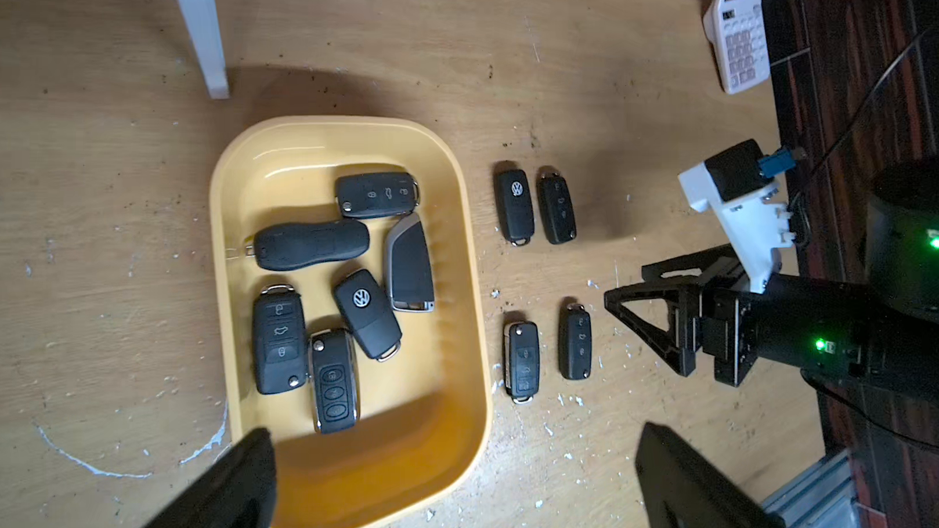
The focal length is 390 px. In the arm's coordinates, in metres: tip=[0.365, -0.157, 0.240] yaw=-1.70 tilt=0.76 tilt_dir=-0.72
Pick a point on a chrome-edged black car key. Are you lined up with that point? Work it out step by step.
Chrome-edged black car key: at (521, 332)
Where the gripper would land if lowered straight down: (314, 338)
Offset right in the image: about 0.184 m
Offset up in the image: about -0.006 m
Image right, in the arm's axes = (cos(yaw), sin(yaw)) = (cos(-1.70), sin(-1.70)) = (-0.129, -0.992)
Image up, in the arm's axes = (-sin(yaw), cos(yaw)) = (0.992, -0.129)
Move = offset right * image right + offset up * image up = 0.184 * (-0.129, -0.992) + (-0.006) * (0.992, -0.129) = (-0.030, -0.182) m
Target = tip + move = (0.365, -0.157) + (-0.030, -0.182) = (0.335, -0.339) m
Length of the move = sqrt((-0.030)^2 + (-0.182)^2) = 0.184 m
Lined up (within 0.02 m)? 0.184 >= 0.02, so no
